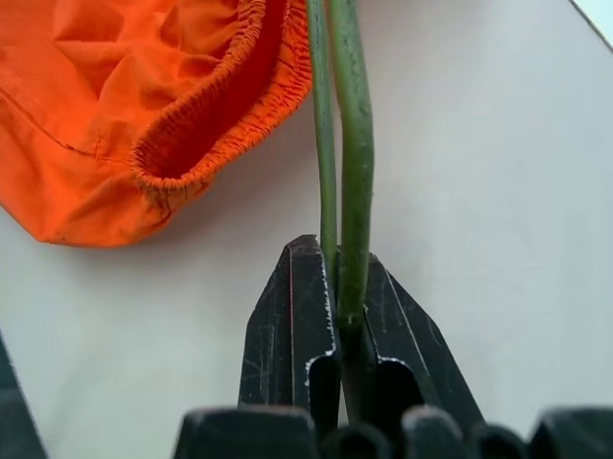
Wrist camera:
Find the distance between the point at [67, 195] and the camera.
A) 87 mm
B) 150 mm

B) 150 mm

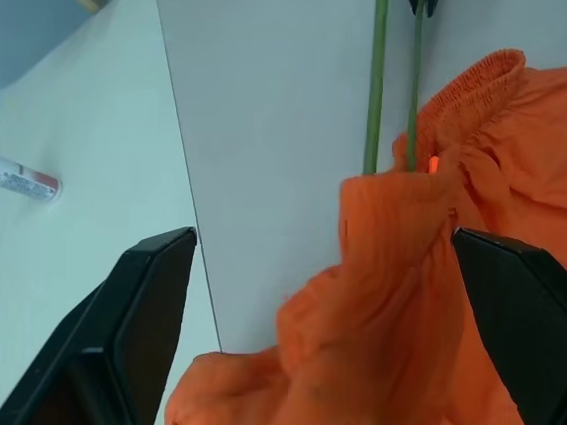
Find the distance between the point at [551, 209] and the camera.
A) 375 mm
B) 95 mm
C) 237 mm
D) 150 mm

C) 237 mm

